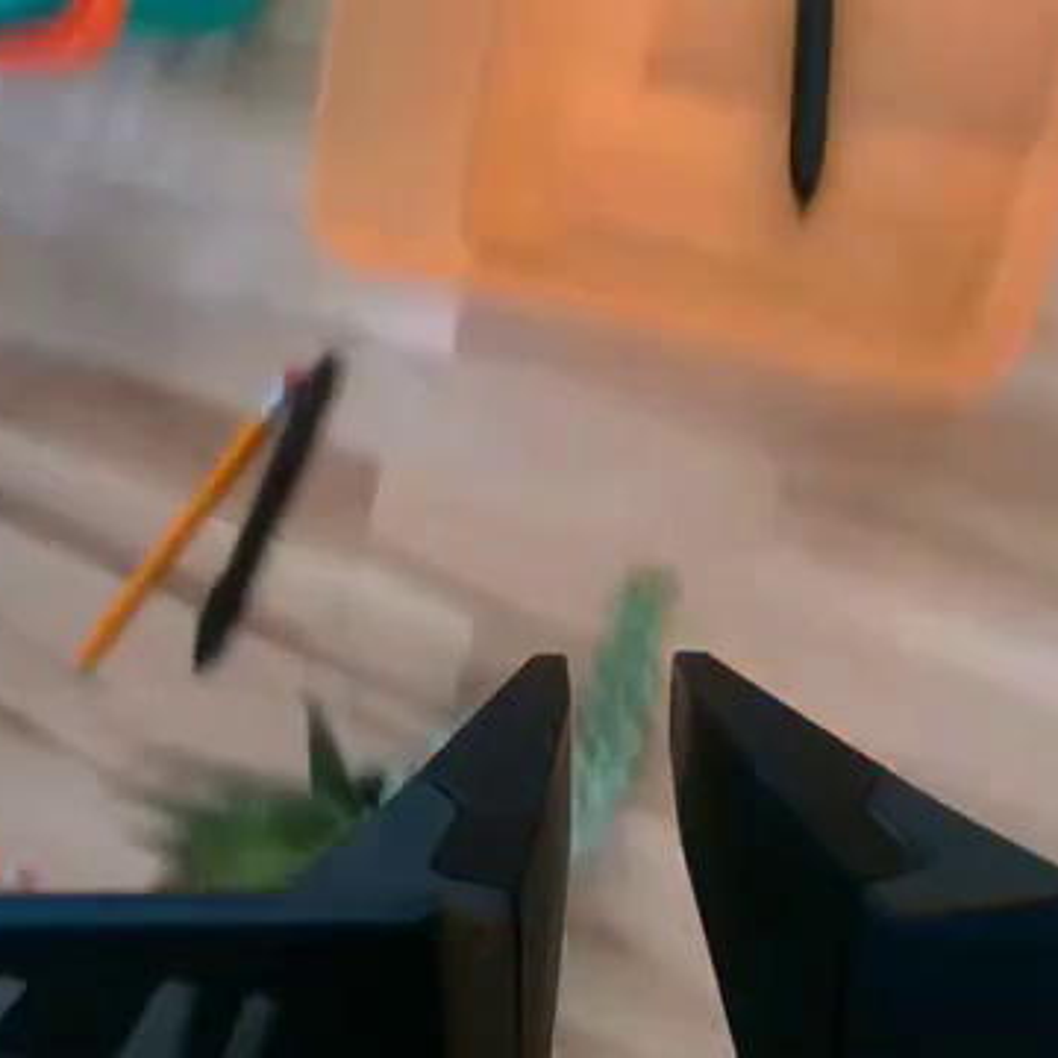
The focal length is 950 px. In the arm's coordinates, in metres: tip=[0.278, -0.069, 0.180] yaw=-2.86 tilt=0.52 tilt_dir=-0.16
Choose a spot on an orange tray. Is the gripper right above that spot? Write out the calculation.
Orange tray: pixel (551, 171)
Where the gripper would land: (878, 508)
Offset right in the picture ≈ -0.103 m
Offset up in the picture ≈ 0.103 m
Picture right, in the arm's axes = (cos(yaw), sin(yaw)) = (cos(-2.86), sin(-2.86)) = (-0.961, -0.278)
Picture up, in the arm's axes = (-sin(yaw), cos(yaw)) = (0.278, -0.961)
Move = offset right * picture right + offset up * picture up = -0.103 * (-0.961, -0.278) + 0.103 * (0.278, -0.961) = (0.128, -0.070) m
New position = tip + move = (0.278, -0.069) + (0.128, -0.070) = (0.406, -0.139) m
Length of the move = sqrt(0.128^2 + (-0.070)^2) = 0.146 m
Lined up (within 0.02 m)? 0.146 >= 0.02, so no
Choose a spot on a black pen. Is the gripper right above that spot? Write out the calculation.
Black pen: pixel (221, 606)
Where the gripper would land: (878, 508)
Offset right in the picture ≈ -0.247 m
Offset up in the picture ≈ -0.052 m
Picture right, in the arm's axes = (cos(yaw), sin(yaw)) = (cos(-2.86), sin(-2.86)) = (-0.961, -0.278)
Picture up, in the arm's axes = (-sin(yaw), cos(yaw)) = (0.278, -0.961)
Move = offset right * picture right + offset up * picture up = -0.247 * (-0.961, -0.278) + (-0.052) * (0.278, -0.961) = (0.223, 0.119) m
New position = tip + move = (0.278, -0.069) + (0.223, 0.119) = (0.501, 0.050) m
Length of the move = sqrt(0.223^2 + 0.119^2) = 0.253 m
Lined up (within 0.02 m)? 0.253 >= 0.02, so no
